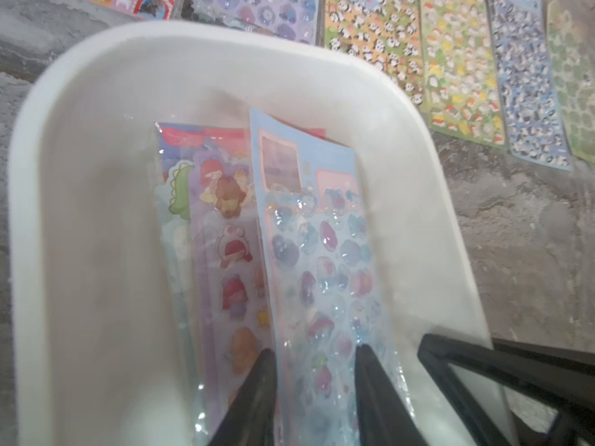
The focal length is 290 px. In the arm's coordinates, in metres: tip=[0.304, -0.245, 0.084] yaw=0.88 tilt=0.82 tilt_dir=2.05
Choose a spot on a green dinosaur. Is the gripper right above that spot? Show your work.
Green dinosaur: at (178, 194)
Going straight down, the gripper lands at: (267, 328)
Error right in the picture ≈ -0.050 m
Error up in the picture ≈ 0.059 m
Picture right, in the arm's axes = (cos(yaw), sin(yaw)) = (cos(0.88), sin(0.88)) = (0.637, 0.771)
Picture up, in the arm's axes = (-sin(yaw), cos(yaw)) = (-0.771, 0.637)
Move = error right × picture right + error up × picture up = -0.050 × (0.637, 0.771) + 0.059 × (-0.771, 0.637) = (-0.077, -0.001) m
Goal = tip + move = (0.304, -0.245) + (-0.077, -0.001) = (0.227, -0.246) m
Distance to move = √((-0.077)² + (-0.001)²) = 0.077 m
Lined up (within 0.02 m)? 0.077 ≥ 0.02, so no
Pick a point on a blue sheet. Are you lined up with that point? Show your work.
Blue sheet: at (313, 245)
Going straight down, the gripper lands at: (267, 328)
Error right in the picture ≈ 0.015 m
Error up in the picture ≈ 0.040 m
Picture right, in the arm's axes = (cos(yaw), sin(yaw)) = (cos(0.88), sin(0.88)) = (0.637, 0.771)
Picture up, in the arm's axes = (-sin(yaw), cos(yaw)) = (-0.771, 0.637)
Move = error right × picture right + error up × picture up = 0.015 × (0.637, 0.771) + 0.040 × (-0.771, 0.637) = (-0.021, 0.037) m
Goal = tip + move = (0.304, -0.245) + (-0.021, 0.037) = (0.283, -0.208) m
Distance to move = √((-0.021)² + 0.037²) = 0.043 m
Lined up (within 0.02 m)? 0.043 ≥ 0.02, so no
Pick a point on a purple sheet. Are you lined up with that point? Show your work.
Purple sheet: at (224, 224)
Going straight down, the gripper lands at: (267, 328)
Error right in the picture ≈ -0.029 m
Error up in the picture ≈ 0.047 m
Picture right, in the arm's axes = (cos(yaw), sin(yaw)) = (cos(0.88), sin(0.88)) = (0.637, 0.771)
Picture up, in the arm's axes = (-sin(yaw), cos(yaw)) = (-0.771, 0.637)
Move = error right × picture right + error up × picture up = -0.029 × (0.637, 0.771) + 0.047 × (-0.771, 0.637) = (-0.055, 0.008) m
Goal = tip + move = (0.304, -0.245) + (-0.055, 0.008) = (0.249, -0.237) m
Distance to move = √((-0.055)² + 0.008²) = 0.056 m
Lined up (within 0.02 m)? 0.056 ≥ 0.02, so no
